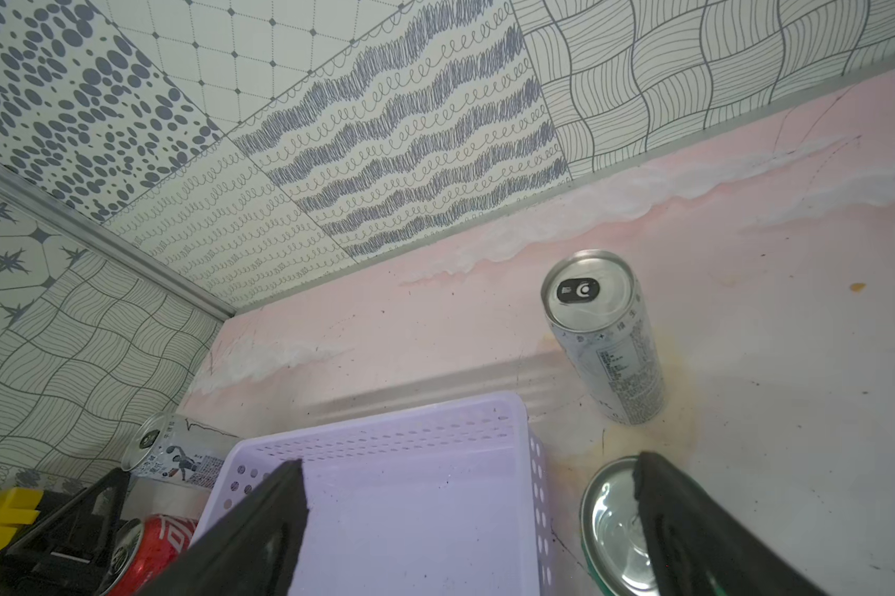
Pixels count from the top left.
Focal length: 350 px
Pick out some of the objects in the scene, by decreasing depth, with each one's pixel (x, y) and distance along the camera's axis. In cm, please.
1. white can: [174, 448], 35.4 cm
2. white plastic basket: [450, 497], 32.2 cm
3. silver soda can: [593, 304], 20.0 cm
4. green can: [614, 546], 16.0 cm

